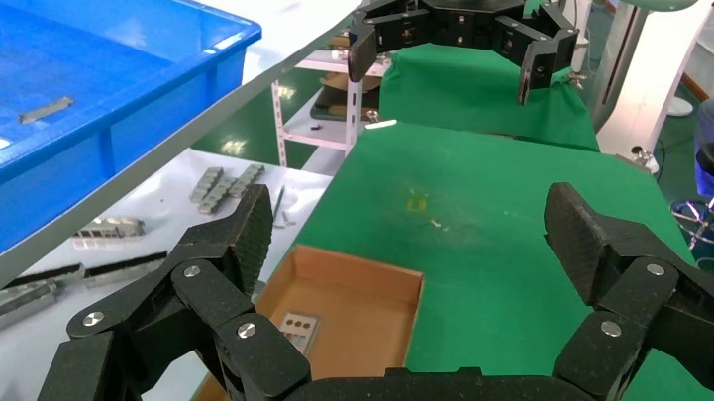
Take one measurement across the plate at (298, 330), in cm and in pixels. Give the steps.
Physical size: about 4.6 cm
Edges: (280, 323), (313, 337)
Size in the image = sqrt((313 - 280)^2 + (337 - 323)^2) = 36 px
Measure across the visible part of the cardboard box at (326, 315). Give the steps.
Physical size: about 19.3 cm
Edges: (258, 299), (411, 336)
Size in the image = sqrt((411 - 258)^2 + (336 - 299)^2) = 157 px
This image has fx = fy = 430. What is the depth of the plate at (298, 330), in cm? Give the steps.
Depth = focal length * physical size / size in the image = 430 * 4.6 / 36 = 54.9 cm
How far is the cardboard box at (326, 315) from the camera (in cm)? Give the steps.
Depth = focal length * physical size / size in the image = 430 * 19.3 / 157 = 52.9 cm
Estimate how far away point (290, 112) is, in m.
2.506
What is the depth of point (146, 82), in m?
0.314
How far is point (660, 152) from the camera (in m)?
2.663
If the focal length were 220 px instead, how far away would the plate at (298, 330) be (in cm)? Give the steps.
Depth = focal length * physical size / size in the image = 220 * 4.6 / 36 = 28.1 cm
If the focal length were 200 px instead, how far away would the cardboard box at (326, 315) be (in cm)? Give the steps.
Depth = focal length * physical size / size in the image = 200 * 19.3 / 157 = 24.6 cm
